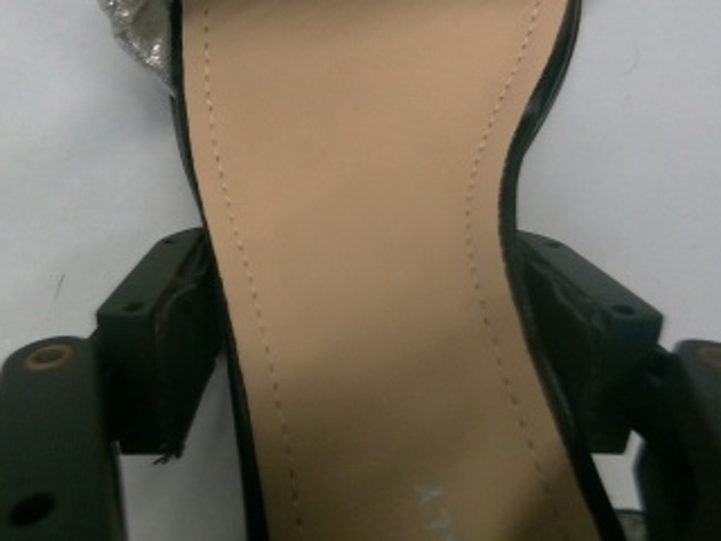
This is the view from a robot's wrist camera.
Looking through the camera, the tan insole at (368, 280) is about 8 cm away.
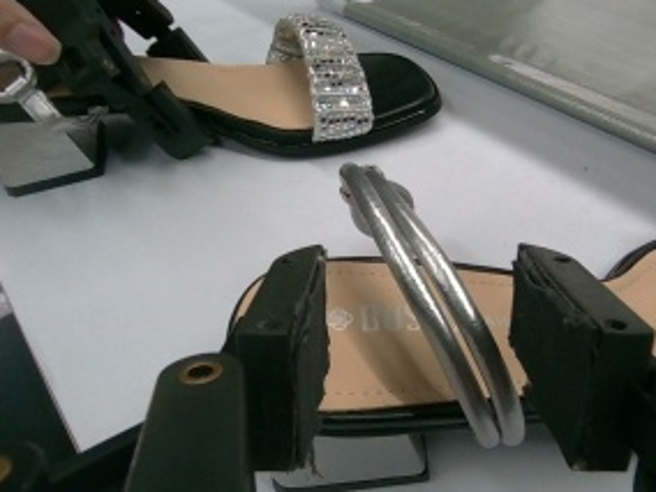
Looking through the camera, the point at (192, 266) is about 23 cm away.
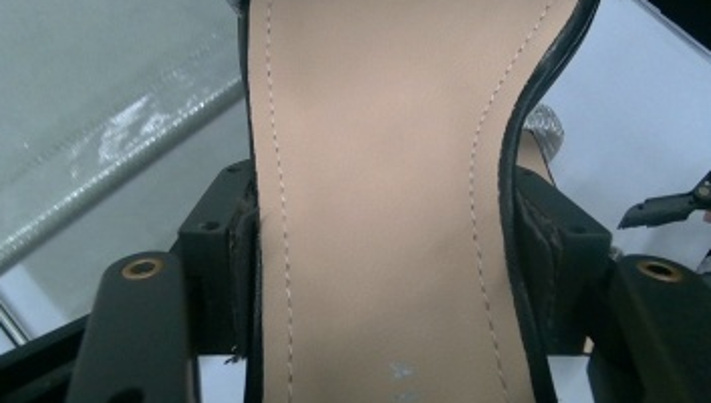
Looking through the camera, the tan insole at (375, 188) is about 9 cm away.
